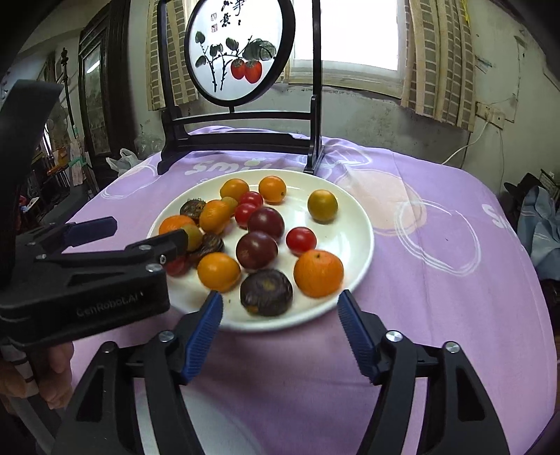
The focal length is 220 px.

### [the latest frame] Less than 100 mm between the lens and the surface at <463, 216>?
no

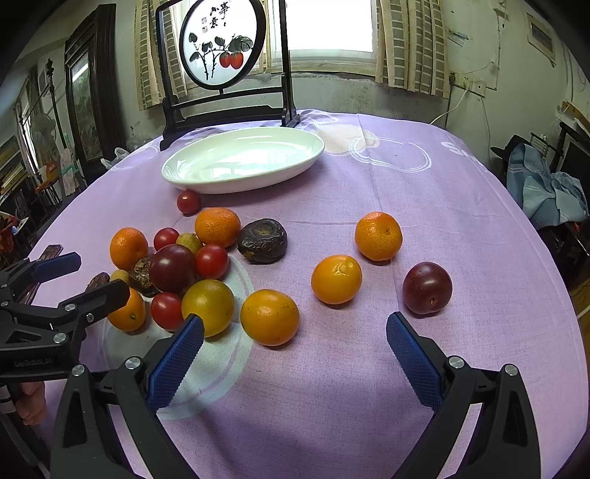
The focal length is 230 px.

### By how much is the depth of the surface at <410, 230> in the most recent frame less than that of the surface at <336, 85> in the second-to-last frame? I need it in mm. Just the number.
540

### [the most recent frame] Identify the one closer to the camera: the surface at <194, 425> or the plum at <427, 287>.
surface at <194, 425>

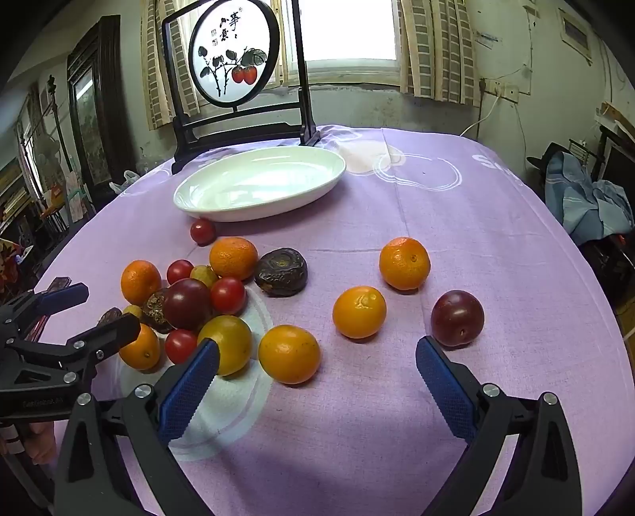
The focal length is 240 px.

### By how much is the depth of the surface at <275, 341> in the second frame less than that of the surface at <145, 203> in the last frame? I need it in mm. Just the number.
250

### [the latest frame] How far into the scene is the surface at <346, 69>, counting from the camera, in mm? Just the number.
805

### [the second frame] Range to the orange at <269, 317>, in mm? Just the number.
127

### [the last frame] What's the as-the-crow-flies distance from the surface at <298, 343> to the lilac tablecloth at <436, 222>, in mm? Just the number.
214

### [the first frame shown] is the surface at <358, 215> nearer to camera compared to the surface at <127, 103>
yes

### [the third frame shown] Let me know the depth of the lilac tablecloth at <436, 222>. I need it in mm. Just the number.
254

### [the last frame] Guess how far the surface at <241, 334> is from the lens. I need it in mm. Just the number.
146

